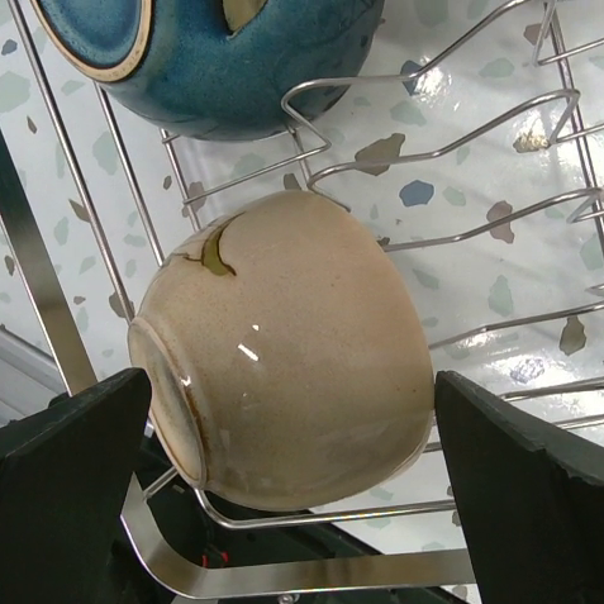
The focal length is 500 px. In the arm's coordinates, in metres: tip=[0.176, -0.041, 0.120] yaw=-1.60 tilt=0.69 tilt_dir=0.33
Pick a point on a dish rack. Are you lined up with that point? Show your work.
Dish rack: at (426, 569)
Going straight down, the gripper lands at: (289, 385)
Gap right in the image ~ 0.044 m
Gap up in the image ~ -0.060 m
Image right, in the arm's axes = (cos(yaw), sin(yaw)) = (cos(-1.60), sin(-1.60)) = (-0.029, -1.000)
Image up, in the arm's axes = (-sin(yaw), cos(yaw)) = (1.000, -0.029)
Move = gap right * image right + gap up * image up = 0.044 * (-0.029, -1.000) + (-0.060) * (1.000, -0.029) = (-0.061, -0.042) m
New position = tip + move = (0.176, -0.041) + (-0.061, -0.042) = (0.115, -0.083) m
Distance to move = sqrt((-0.061)**2 + (-0.042)**2) = 0.074 m
Lined up (within 0.02 m)? 0.074 >= 0.02, so no
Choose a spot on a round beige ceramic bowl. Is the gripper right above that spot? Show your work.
Round beige ceramic bowl: at (276, 337)
Going straight down, the gripper lands at: (289, 385)
Gap right in the image ~ 0.000 m
Gap up in the image ~ 0.018 m
Image right, in the arm's axes = (cos(yaw), sin(yaw)) = (cos(-1.60), sin(-1.60)) = (-0.029, -1.000)
Image up, in the arm's axes = (-sin(yaw), cos(yaw)) = (1.000, -0.029)
Move = gap right * image right + gap up * image up = 0.000 * (-0.029, -1.000) + 0.018 * (1.000, -0.029) = (0.018, -0.001) m
New position = tip + move = (0.176, -0.041) + (0.018, -0.001) = (0.194, -0.042) m
Distance to move = sqrt(0.018**2 + (-0.001)**2) = 0.018 m
Lined up (within 0.02 m)? 0.018 < 0.02, so yes
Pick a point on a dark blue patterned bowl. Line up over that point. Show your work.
Dark blue patterned bowl: at (205, 66)
Going straight down, the gripper lands at: (289, 385)
Gap right in the image ~ -0.027 m
Gap up in the image ~ 0.091 m
Image right, in the arm's axes = (cos(yaw), sin(yaw)) = (cos(-1.60), sin(-1.60)) = (-0.029, -1.000)
Image up, in the arm's axes = (-sin(yaw), cos(yaw)) = (1.000, -0.029)
Move = gap right * image right + gap up * image up = -0.027 * (-0.029, -1.000) + 0.091 * (1.000, -0.029) = (0.092, 0.024) m
New position = tip + move = (0.176, -0.041) + (0.092, 0.024) = (0.268, -0.017) m
Distance to move = sqrt(0.092**2 + 0.024**2) = 0.095 m
Lined up before the move (within 0.02 m)? 0.095 >= 0.02, so no
